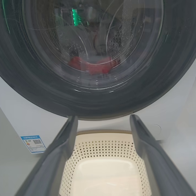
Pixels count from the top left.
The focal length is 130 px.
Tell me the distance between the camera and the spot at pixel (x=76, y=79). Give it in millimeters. 358 mm
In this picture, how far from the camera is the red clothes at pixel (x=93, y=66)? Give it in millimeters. 395 mm
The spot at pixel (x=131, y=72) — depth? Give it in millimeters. 346 mm
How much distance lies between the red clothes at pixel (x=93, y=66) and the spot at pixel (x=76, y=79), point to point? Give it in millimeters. 71 mm
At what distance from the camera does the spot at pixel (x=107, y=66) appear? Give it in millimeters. 387 mm
